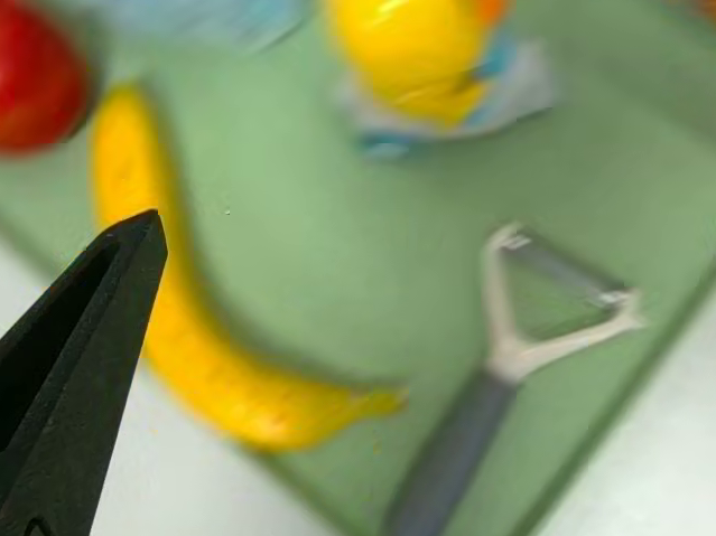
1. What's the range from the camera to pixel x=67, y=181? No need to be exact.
approximately 367 mm
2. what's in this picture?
a blurry view of a banana, a peeler, a round red item and a yellow and blue object on a green surface, with a dark gripper finger at the left edge.
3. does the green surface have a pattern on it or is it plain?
it looks plain, with no clear pattern.
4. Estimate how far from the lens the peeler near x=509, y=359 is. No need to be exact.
approximately 305 mm
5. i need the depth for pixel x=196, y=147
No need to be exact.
approximately 353 mm
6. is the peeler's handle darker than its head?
yes, the handle is darker than the head.
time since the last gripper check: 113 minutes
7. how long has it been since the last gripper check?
113 minutes
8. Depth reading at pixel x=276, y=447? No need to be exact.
approximately 305 mm
